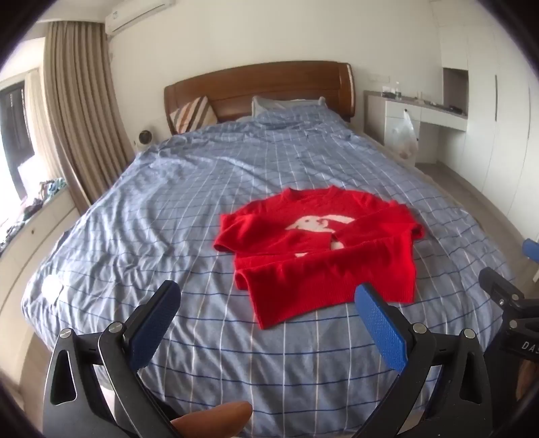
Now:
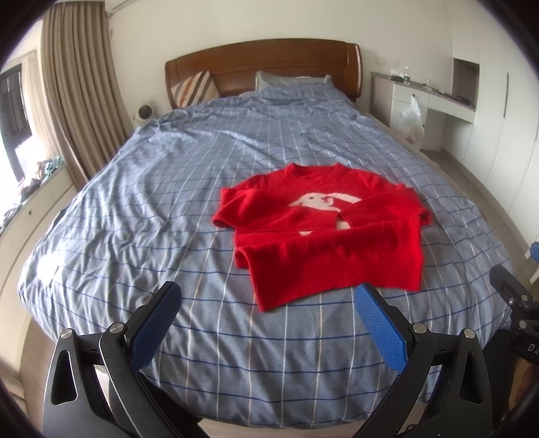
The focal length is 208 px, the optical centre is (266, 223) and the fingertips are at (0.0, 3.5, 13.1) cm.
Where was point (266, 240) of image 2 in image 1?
[265, 263]
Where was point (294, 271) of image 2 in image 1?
[291, 290]
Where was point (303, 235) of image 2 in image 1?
[298, 256]
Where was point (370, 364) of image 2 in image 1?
[368, 374]
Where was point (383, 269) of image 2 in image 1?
[377, 284]
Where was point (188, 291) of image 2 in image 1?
[191, 312]
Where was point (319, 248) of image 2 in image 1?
[314, 268]
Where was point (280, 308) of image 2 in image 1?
[279, 325]
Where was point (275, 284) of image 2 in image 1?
[273, 303]
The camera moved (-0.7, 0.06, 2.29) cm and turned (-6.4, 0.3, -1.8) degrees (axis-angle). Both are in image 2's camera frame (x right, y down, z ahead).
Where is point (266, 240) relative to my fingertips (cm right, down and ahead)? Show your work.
In image 1: (265, 263)
Lens distortion: small
Corrected for the turn = (265, 263) rotated by (6.4, -0.3, 1.8) degrees = (263, 239)
Disparity in x = 263 - 266 = -3 px, too small to triangulate
Estimated depth: about 35.3 cm
Right of the camera: about 0.1 cm
Down from the camera: about 3.0 cm
Offset = (right, down, depth) - fingertips = (0.1, 3.0, 35.3) - (0.0, 3.5, 13.1) = (0.1, -0.5, 22.2) cm
Between the fingers? no
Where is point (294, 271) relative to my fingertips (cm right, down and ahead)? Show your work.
In image 1: (291, 290)
Lens distortion: small
Corrected for the turn = (291, 290) rotated by (6.4, -0.3, 1.8) degrees = (287, 266)
Disparity in x = 287 - 294 = -7 px, too small to triangulate
Estimated depth: about 30.9 cm
Right of the camera: about 4.3 cm
Down from the camera: about 7.3 cm
Offset = (right, down, depth) - fingertips = (4.3, 7.3, 30.9) - (0.0, 3.5, 13.1) = (4.3, 3.8, 17.8) cm
Between the fingers? no
